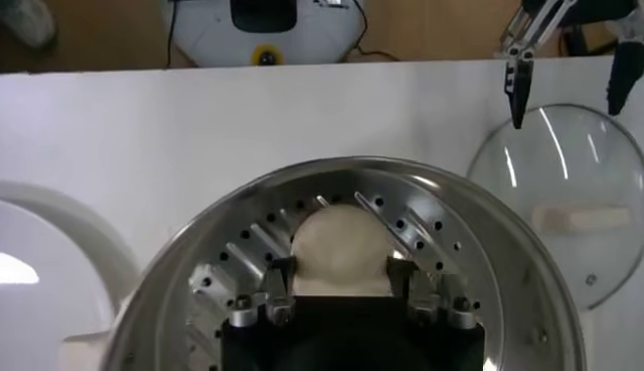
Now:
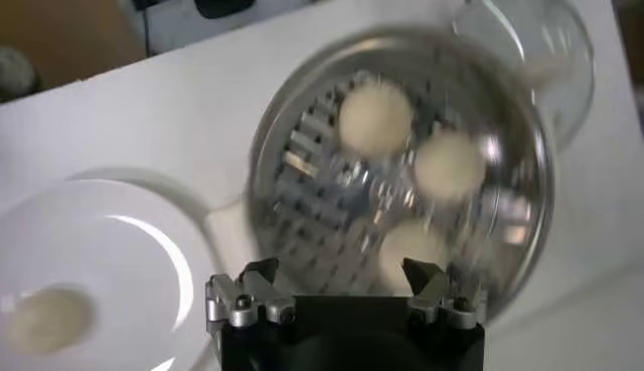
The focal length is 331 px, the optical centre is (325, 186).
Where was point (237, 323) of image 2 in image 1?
on the gripper
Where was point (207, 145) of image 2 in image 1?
[154, 192]
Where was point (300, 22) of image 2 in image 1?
[311, 80]
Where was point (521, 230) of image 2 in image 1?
out of view
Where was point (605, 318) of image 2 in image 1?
out of view
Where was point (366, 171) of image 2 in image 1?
hidden
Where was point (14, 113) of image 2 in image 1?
out of view
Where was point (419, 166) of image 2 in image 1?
hidden
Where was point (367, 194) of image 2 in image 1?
hidden
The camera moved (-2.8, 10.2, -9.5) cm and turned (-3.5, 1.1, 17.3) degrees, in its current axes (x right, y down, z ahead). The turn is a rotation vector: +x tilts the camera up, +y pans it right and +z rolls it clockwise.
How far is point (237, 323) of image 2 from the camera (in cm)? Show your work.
Match in image 1: it moves with the camera, so can't triangulate
Estimated depth ≈ 13.8 cm
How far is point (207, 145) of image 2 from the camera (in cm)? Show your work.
Match in image 1: (154, 192)
Lens distortion: small
Without the rotation = (154, 192) rotated by (3.5, -1.1, -17.3) degrees = (153, 224)
Parallax in y = 224 - 145 = 79 px
Pixels from centre = 224 - 186 = 38 px
Depth = (focal length × move down - pixels from centre × move ahead) / parallax = (331 × 10.2 - 38 × (-9.5)) / 79 = (3376.2 - (-361)) / 79 = 3737.2 / 79 = 47.3 cm
